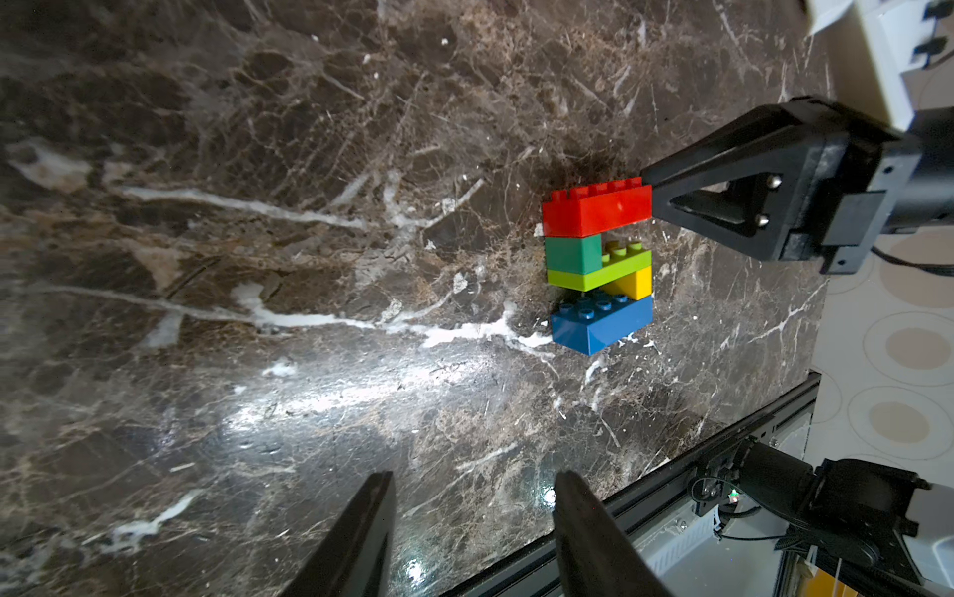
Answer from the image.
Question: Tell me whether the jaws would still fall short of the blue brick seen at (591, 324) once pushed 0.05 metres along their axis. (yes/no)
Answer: yes

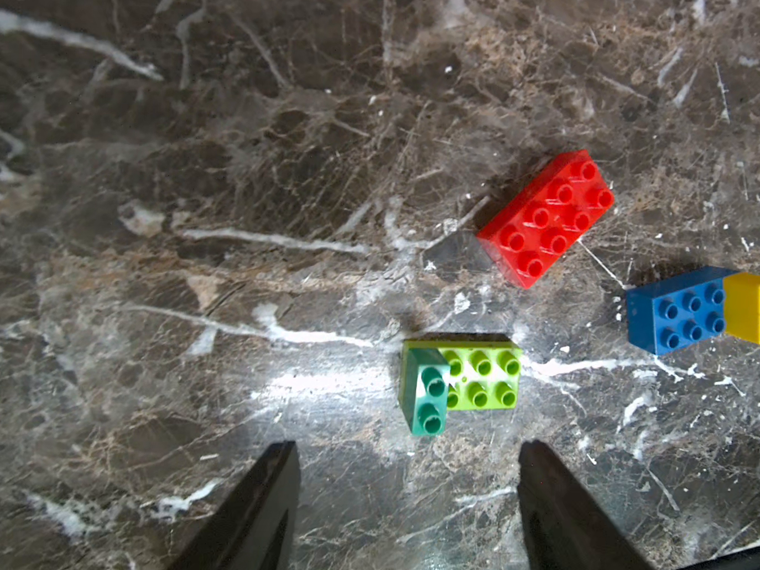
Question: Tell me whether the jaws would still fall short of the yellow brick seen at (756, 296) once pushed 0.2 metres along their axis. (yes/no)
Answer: no

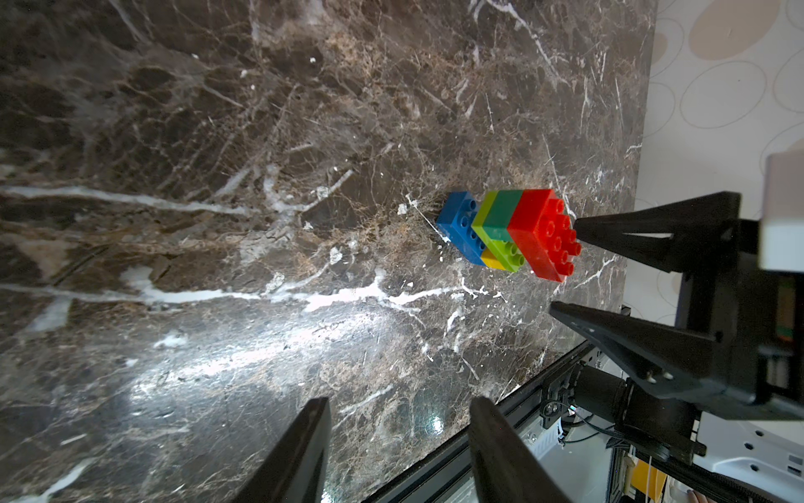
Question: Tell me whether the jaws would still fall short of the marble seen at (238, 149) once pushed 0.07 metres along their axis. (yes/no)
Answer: yes

